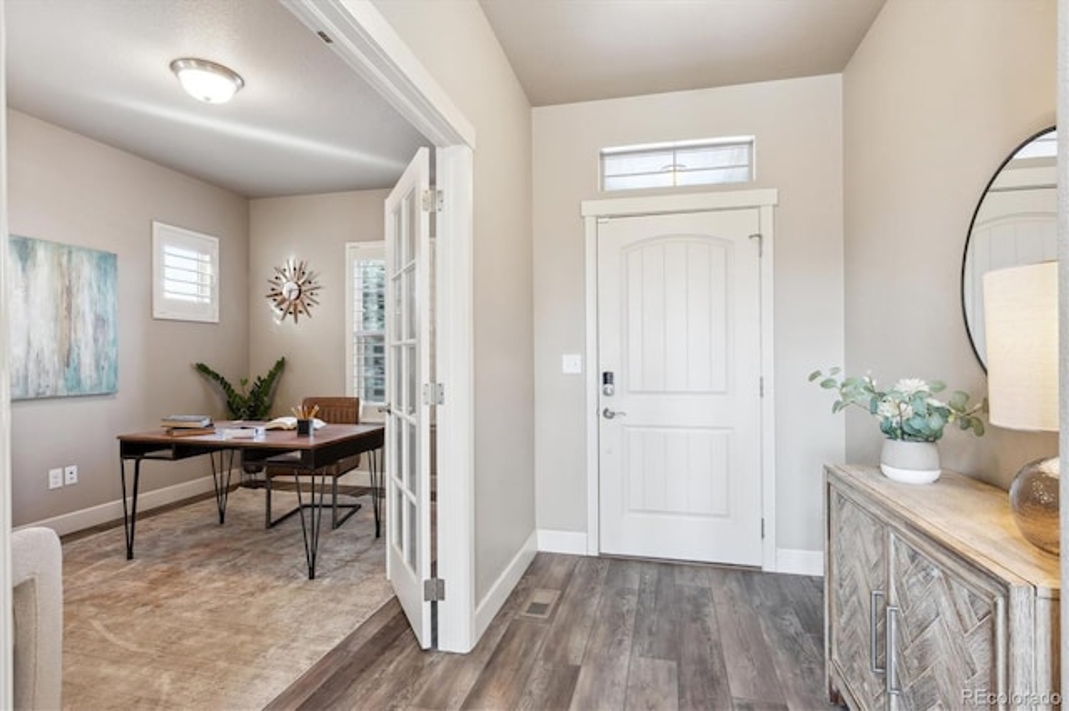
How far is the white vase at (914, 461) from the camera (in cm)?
153.9
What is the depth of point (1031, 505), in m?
1.006
